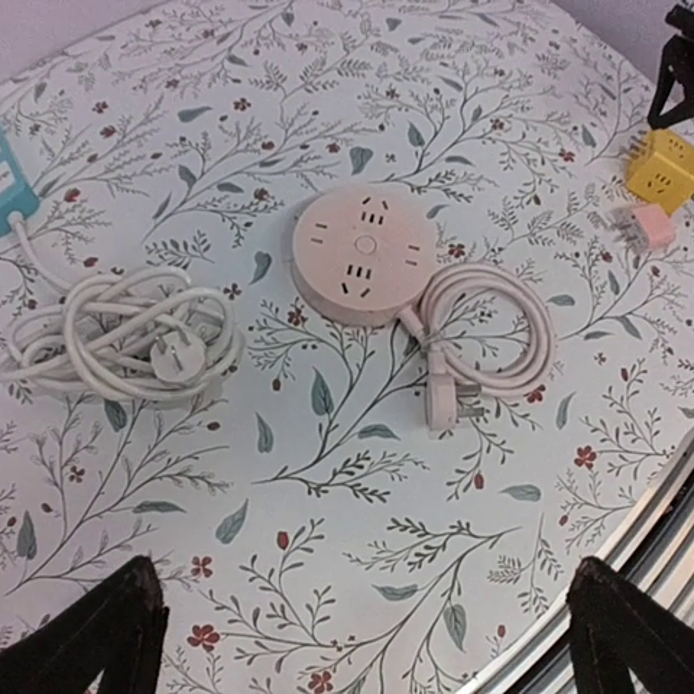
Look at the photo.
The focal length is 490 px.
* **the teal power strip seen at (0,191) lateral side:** left
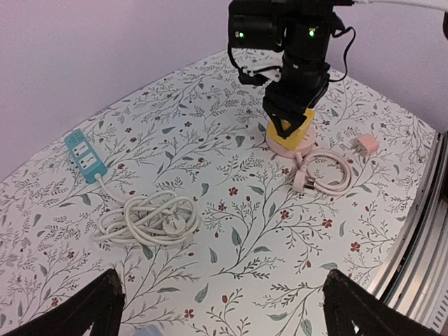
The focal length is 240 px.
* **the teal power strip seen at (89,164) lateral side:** left
